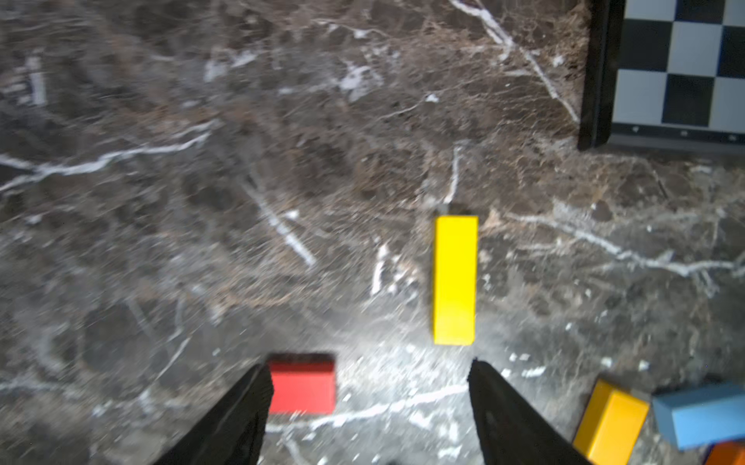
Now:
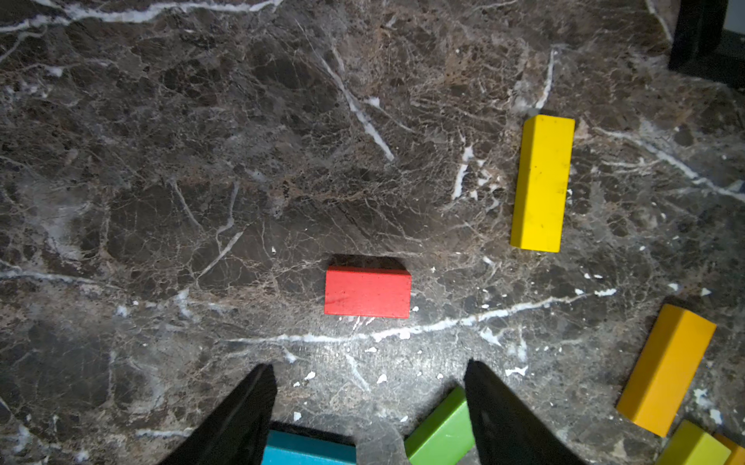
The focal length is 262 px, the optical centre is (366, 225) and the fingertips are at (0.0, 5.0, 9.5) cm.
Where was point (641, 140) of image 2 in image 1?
[556, 221]
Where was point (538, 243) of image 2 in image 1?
[453, 338]
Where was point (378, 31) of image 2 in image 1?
[290, 152]
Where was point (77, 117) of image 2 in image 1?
[51, 255]
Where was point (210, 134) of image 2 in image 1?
[156, 258]
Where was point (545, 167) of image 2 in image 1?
[451, 265]
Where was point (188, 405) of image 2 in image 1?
out of view
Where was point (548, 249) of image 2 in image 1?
[464, 341]
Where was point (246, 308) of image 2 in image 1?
[197, 405]
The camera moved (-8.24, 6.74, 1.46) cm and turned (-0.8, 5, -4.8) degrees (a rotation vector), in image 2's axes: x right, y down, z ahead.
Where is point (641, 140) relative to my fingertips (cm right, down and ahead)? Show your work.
Same point in image 1: (556, 221)
Lens distortion: small
Corrected for the turn = (556, 221) rotated by (0.8, -5, 4.8) degrees = (523, 232)
Shift in x = 523 − 641 = -118 px
Pixels from centre = 523 − 366 = 157 px
Depth = (focal length × move right − pixels from centre × move ahead) ÷ shift = (262 × (-8.24) − 157 × 1.46) ÷ (-118) = (-2158.88 − 229.22) ÷ (-118) = -2388.1 ÷ (-118) = 20.2 cm
Right of the camera ≈ 21.4 cm
Down from the camera ≈ -6.2 cm
Offset = (right, down, depth) − fingertips = (21.4, -6.2, 20.2) − (0.0, 5.0, 9.5) = (21.4, -11.2, 10.7) cm
Between the fingers? no
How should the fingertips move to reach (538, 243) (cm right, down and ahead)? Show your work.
Same point in image 1: (453, 338)
Lens distortion: small
Corrected for the turn = (453, 338) rotated by (0.8, -5, 4.8) degrees = (419, 337)
Shift in x = 419 − 538 = -119 px
Pixels from centre = 419 − 366 = 53 px
Depth = (focal length × move right − pixels from centre × move ahead) ÷ shift = (262 × (-8.24) − 53 × 1.46) ÷ (-119) = (-2158.88 − 77.38) ÷ (-119) = -2236.26 ÷ (-119) = 18.8 cm
Right of the camera = (x − centre x) × depth ÷ focal length = (538 − 366) × 18.8 ÷ 262 = 12.3 cm
Down from the camera = (y − centre y) × depth ÷ focal length = (243 − 225) × 18.8 ÷ 262 = 1.3 cm
Offset = (right, down, depth) − fingertips = (12.3, 1.3, 18.8) − (0.0, 5.0, 9.5) = (12.3, -3.7, 9.3) cm
Between the fingers? no
